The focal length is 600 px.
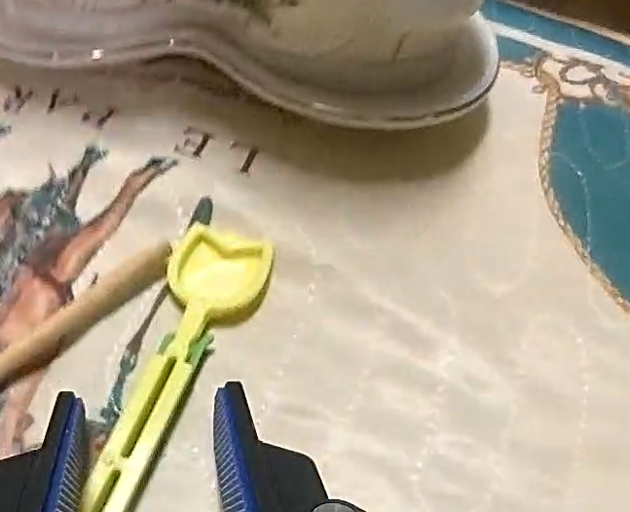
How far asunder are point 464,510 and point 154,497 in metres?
0.068

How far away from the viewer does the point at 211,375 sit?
13.6 centimetres

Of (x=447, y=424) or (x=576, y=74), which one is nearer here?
(x=447, y=424)

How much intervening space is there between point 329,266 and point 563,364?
6.8 centimetres

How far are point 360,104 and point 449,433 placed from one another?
3.53 inches

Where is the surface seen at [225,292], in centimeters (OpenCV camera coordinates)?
(-2.2, 0.9, 14.9)

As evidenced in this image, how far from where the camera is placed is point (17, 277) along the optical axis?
0.469 ft

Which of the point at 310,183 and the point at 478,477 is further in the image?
the point at 310,183

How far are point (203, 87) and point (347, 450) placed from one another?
5.08 inches

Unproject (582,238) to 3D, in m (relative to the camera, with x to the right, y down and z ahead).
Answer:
(0.084, -0.005, 0.173)

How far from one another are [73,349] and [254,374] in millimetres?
44

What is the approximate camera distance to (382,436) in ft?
0.432

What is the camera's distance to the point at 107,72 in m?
0.196

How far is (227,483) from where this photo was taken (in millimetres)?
105

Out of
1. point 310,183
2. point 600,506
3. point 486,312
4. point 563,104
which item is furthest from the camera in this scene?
point 563,104

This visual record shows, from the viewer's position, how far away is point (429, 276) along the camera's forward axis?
0.524ft

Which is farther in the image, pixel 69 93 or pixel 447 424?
pixel 69 93

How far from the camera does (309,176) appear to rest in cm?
17.7

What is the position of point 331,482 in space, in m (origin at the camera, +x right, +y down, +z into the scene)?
(0.005, 0.048, 0.123)

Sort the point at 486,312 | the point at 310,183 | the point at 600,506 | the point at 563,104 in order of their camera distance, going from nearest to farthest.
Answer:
the point at 600,506 → the point at 486,312 → the point at 310,183 → the point at 563,104

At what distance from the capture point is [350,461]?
0.127 m

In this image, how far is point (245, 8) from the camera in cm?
15.3

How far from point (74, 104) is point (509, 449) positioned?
16.7 cm
